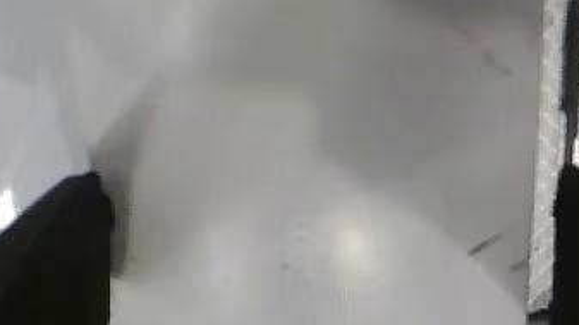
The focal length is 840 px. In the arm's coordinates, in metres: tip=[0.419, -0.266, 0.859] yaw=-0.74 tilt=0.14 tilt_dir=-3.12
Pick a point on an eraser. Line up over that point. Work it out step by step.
Eraser: pixel (311, 131)
Where the gripper would land: (325, 226)
Error right in the image ≈ -0.002 m
Error up in the image ≈ 0.018 m
Image right, in the arm's axes = (cos(yaw), sin(yaw)) = (cos(-0.74), sin(-0.74)) = (0.738, -0.674)
Image up, in the arm's axes = (-sin(yaw), cos(yaw)) = (0.674, 0.738)
Move = error right * image right + error up * image up = -0.002 * (0.738, -0.674) + 0.018 * (0.674, 0.738) = (0.011, 0.015) m
Target = tip + move = (0.419, -0.266) + (0.011, 0.015) = (0.430, -0.251) m
Distance to move = sqrt(0.011^2 + 0.015^2) = 0.019 m
Lined up before the move (within 0.02 m)? 0.019 < 0.02, so yes
